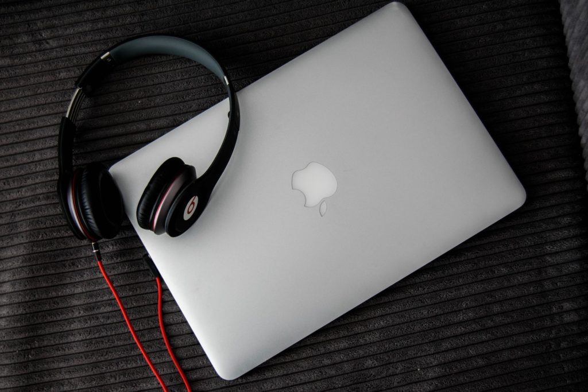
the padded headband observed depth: 713 mm
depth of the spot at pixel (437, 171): 669 mm
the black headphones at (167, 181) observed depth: 628 mm
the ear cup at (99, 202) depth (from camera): 634 mm
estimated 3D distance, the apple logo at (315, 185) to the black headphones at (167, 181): 136 mm
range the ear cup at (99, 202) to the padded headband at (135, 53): 169 mm
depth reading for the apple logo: 660 mm
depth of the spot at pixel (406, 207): 663 mm
